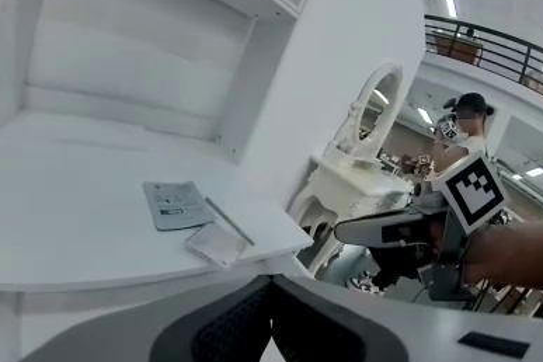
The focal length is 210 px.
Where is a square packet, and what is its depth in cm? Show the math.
Location: (215, 244)
Edges: (196, 232), (237, 257)
Span in the image = √((237 - 196)² + (257 - 232)²) = 48 px
Real span ≈ 8.0 cm
Distance from the camera = focal length · real span / span in the image = 210 · 8.0 / 48 = 35.0 cm
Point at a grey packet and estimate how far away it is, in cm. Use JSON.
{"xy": [176, 204], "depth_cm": 39.4}
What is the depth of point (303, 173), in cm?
140.2
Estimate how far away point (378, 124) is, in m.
1.732
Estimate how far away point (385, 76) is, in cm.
144.5
